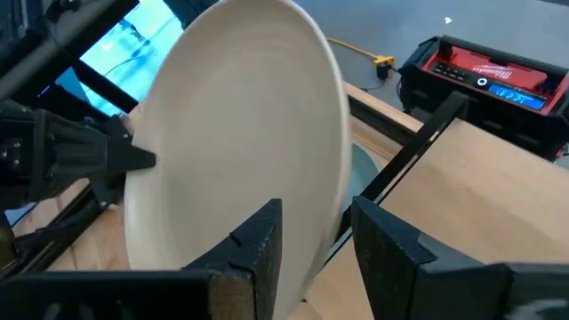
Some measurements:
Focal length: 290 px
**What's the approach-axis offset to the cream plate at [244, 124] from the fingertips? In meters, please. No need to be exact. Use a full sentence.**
Looking down the gripper's axis, the fingertips are behind the cream plate at [244, 124] by 0.10 meters.

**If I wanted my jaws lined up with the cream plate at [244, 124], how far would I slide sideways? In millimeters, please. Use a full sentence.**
For the fingers to line up with the cream plate at [244, 124], the hand should shift 42 millimeters left.

